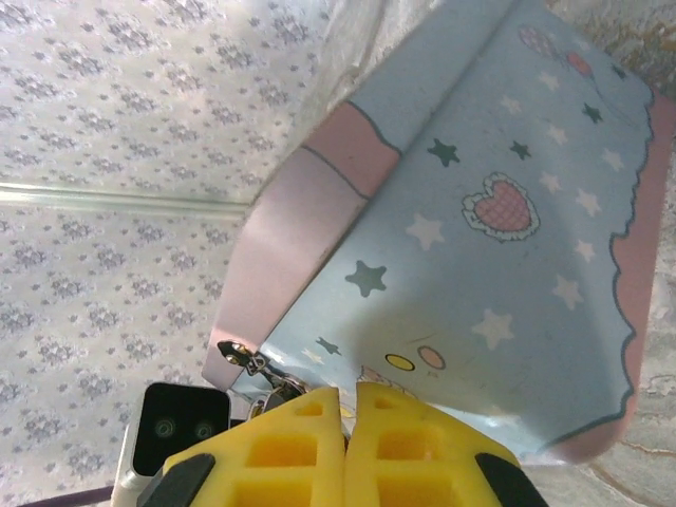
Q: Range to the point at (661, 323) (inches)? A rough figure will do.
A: Close to 5 in.
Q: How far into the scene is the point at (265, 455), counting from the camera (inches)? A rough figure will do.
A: I'd say 3 in.
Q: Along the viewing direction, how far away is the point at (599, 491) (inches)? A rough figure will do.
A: Somewhere near 6 in.
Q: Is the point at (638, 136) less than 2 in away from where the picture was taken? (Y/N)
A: N
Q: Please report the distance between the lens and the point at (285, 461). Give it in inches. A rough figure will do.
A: About 3 in from the camera.
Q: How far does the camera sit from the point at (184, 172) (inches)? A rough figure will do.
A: About 31 in from the camera.
